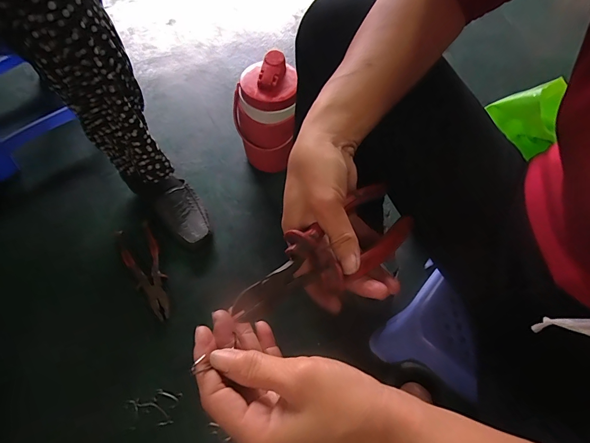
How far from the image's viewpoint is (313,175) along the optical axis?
0.246 meters

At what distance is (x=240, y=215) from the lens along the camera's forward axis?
0.696 metres

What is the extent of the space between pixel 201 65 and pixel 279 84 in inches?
17.28

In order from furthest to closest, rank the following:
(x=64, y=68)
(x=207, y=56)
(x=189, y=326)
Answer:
(x=207, y=56) → (x=189, y=326) → (x=64, y=68)

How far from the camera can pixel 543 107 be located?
1.260 ft

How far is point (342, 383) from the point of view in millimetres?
187

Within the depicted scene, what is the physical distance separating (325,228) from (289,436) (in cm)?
13.0

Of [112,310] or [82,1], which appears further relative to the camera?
[112,310]

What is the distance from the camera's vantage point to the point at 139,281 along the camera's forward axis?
61.8 centimetres

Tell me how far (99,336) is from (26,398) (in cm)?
12.3

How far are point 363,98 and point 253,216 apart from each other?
0.450m

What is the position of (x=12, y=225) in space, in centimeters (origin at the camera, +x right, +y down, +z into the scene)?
(-54.7, 0.8, 66.3)

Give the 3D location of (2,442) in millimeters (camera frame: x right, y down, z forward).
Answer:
(-418, 316, 488)

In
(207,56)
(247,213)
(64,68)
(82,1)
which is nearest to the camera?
(82,1)

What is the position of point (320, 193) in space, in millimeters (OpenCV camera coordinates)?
(18, -20, 242)

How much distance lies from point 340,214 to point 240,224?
1.522 ft

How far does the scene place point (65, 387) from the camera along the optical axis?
0.536 metres

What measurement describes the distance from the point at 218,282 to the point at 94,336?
8.57 inches

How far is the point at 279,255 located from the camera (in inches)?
25.96

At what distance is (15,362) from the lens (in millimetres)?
542

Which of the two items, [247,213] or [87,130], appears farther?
[247,213]

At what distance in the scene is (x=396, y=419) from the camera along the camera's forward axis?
0.600 feet

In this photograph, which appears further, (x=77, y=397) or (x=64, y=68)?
(x=77, y=397)
